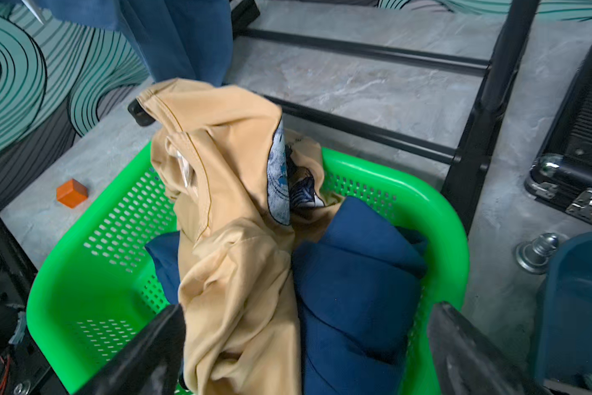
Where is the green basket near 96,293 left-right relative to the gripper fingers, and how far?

Left 23.8cm.

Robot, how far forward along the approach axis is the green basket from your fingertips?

Approximately 16.1cm.

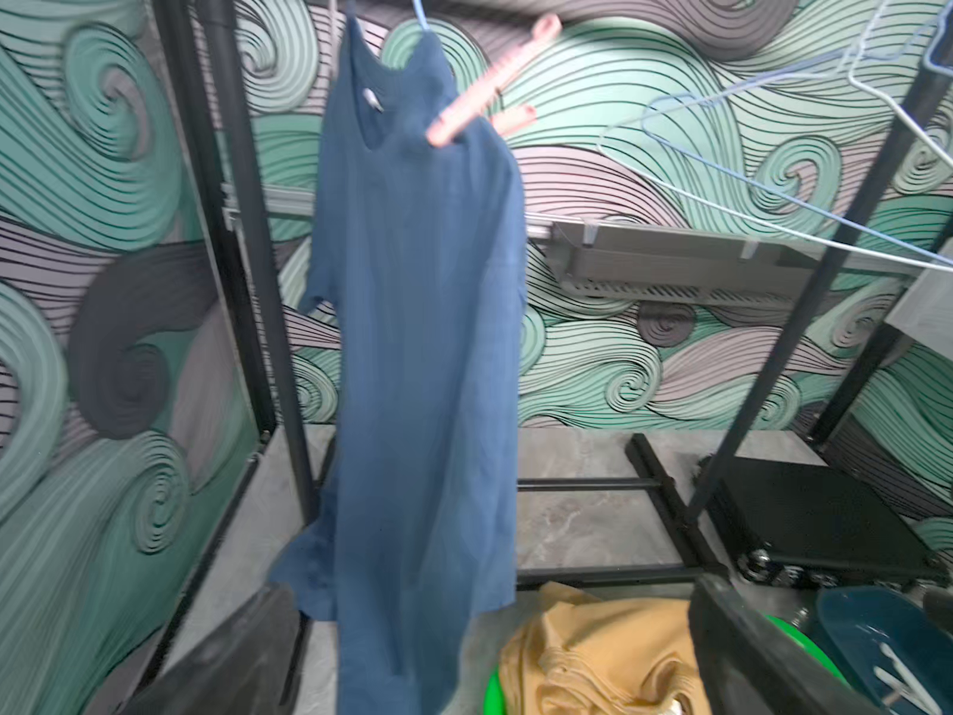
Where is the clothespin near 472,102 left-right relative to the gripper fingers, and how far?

Left 0.9cm.

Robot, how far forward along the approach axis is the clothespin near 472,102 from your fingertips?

Approximately 15.7cm.

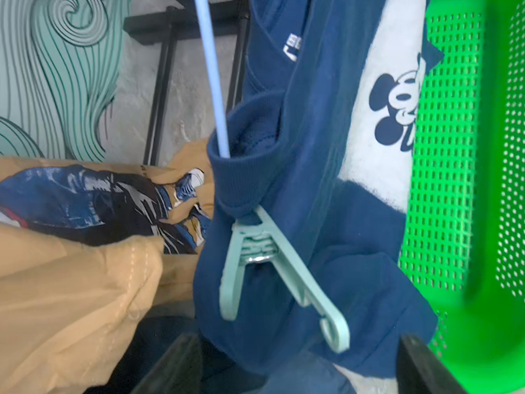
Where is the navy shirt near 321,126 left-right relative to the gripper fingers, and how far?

Right 1.2cm.

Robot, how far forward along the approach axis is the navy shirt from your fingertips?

Approximately 7.6cm.

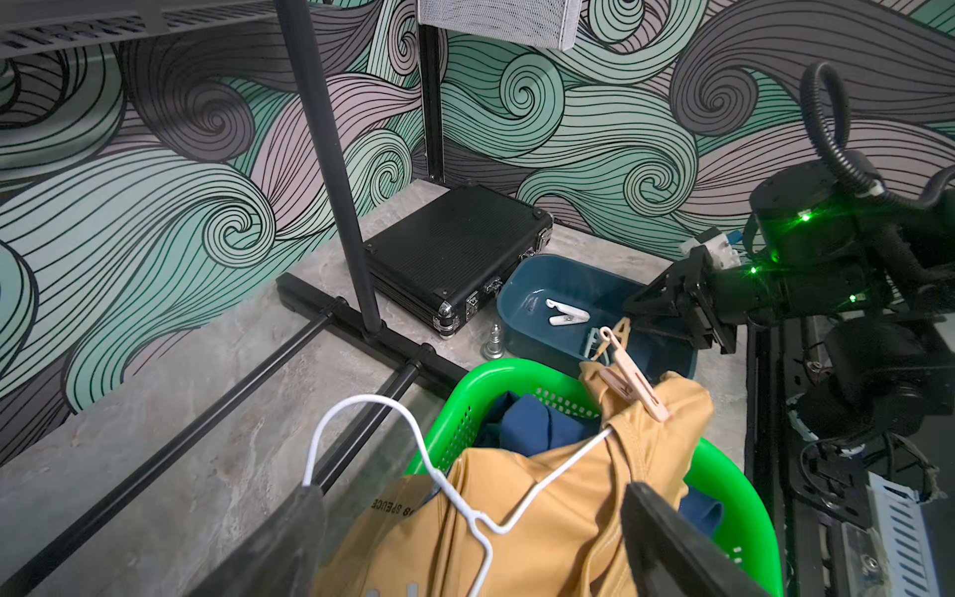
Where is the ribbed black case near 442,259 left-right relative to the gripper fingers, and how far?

Left 4.3cm.

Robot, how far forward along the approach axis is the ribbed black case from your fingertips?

Approximately 42.1cm.

